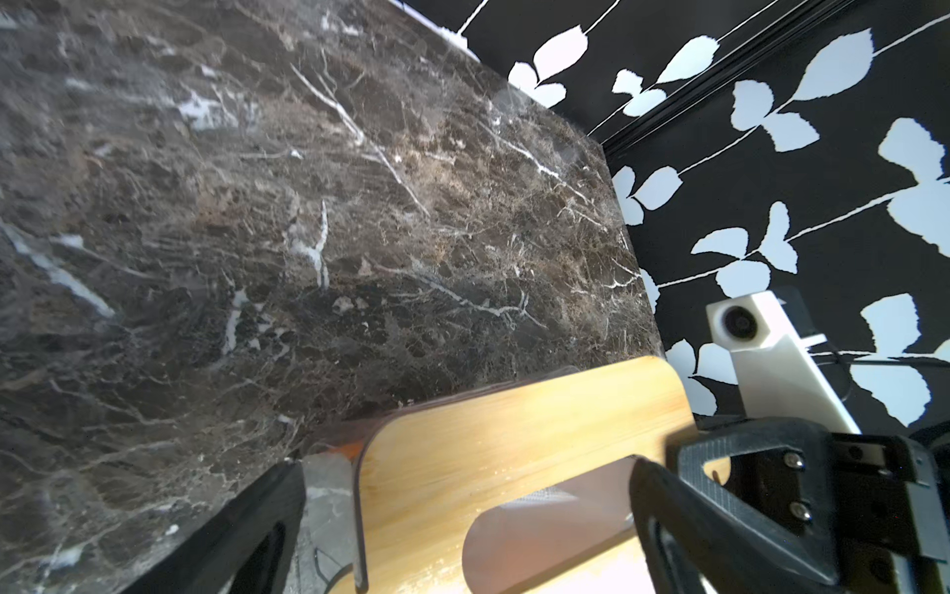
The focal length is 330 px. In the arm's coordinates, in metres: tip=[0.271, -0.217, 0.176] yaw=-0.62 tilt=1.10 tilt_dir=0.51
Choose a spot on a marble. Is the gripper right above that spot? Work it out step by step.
Marble: at (311, 233)
Spot straight below the gripper: (382, 474)
Error right in the picture ≈ -0.025 m
Error up in the picture ≈ 0.154 m
Picture right, in the arm's axes = (cos(yaw), sin(yaw)) = (cos(-0.62), sin(-0.62)) = (0.814, -0.581)
Picture up, in the arm's axes = (-sin(yaw), cos(yaw)) = (0.581, 0.814)
Move = error right × picture right + error up × picture up = -0.025 × (0.814, -0.581) + 0.154 × (0.581, 0.814) = (0.069, 0.140) m
Target = tip + move = (0.271, -0.217) + (0.069, 0.140) = (0.340, -0.077) m
Length of the move = √(0.069² + 0.140²) = 0.156 m
Lined up (within 0.02 m)? 0.156 ≥ 0.02, so no
